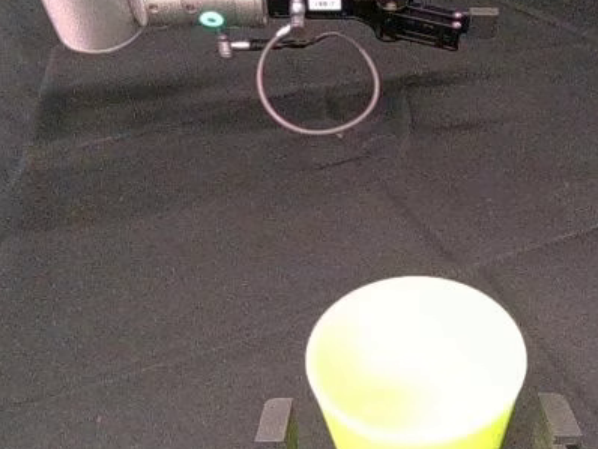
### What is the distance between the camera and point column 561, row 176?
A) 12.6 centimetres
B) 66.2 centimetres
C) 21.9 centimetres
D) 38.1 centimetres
D

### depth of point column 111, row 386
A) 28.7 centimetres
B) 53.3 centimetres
A

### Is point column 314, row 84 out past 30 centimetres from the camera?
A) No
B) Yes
B

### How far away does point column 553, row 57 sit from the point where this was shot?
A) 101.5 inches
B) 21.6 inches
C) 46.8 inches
B

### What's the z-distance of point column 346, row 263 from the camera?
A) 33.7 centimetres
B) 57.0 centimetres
A

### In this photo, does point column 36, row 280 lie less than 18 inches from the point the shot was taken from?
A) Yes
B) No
A

